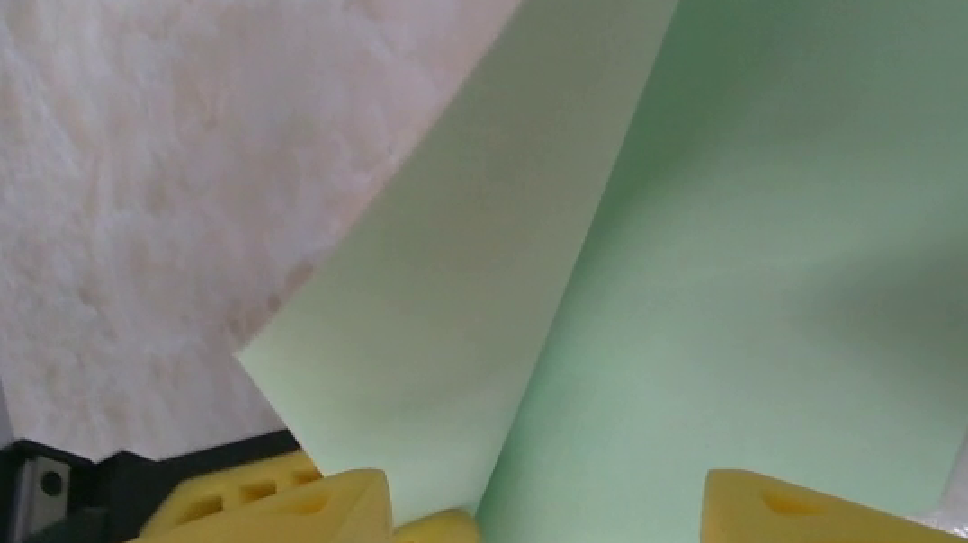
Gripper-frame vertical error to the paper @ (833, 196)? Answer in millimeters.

up 29 mm

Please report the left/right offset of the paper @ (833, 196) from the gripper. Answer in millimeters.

right 46 mm

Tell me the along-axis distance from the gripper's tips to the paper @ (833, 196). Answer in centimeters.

3.5 cm

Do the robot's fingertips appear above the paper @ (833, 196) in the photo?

no

